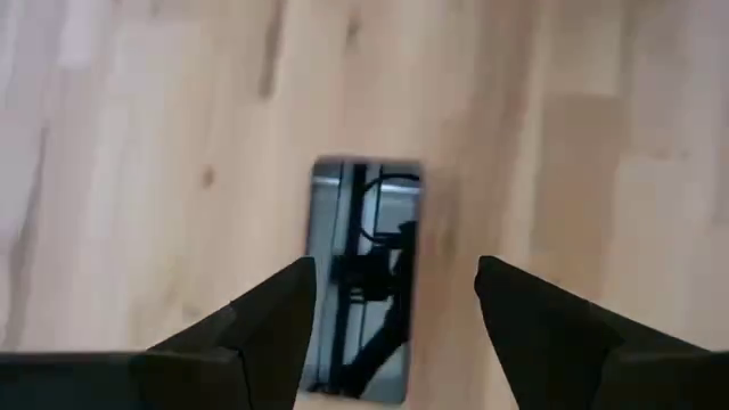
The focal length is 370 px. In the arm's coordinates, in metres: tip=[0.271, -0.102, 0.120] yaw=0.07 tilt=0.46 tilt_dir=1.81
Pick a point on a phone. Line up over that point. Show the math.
Phone: pixel (362, 273)
Going straight down, the gripper lands at: (401, 259)
Gap right in the picture: about -0.025 m
Gap up in the picture: about -0.009 m
Picture right, in the arm's axes = (cos(yaw), sin(yaw)) = (cos(0.07), sin(0.07)) = (0.998, 0.070)
Picture up, in the arm's axes = (-sin(yaw), cos(yaw)) = (-0.070, 0.998)
Move = gap right * picture right + gap up * picture up = -0.025 * (0.998, 0.070) + (-0.009) * (-0.070, 0.998) = (-0.024, -0.011) m
New position = tip + move = (0.271, -0.102) + (-0.024, -0.011) = (0.247, -0.113) m
Distance to move = sqrt((-0.024)^2 + (-0.011)^2) = 0.026 m
Lined up already (within 0.02 m)? 0.026 >= 0.02, so no
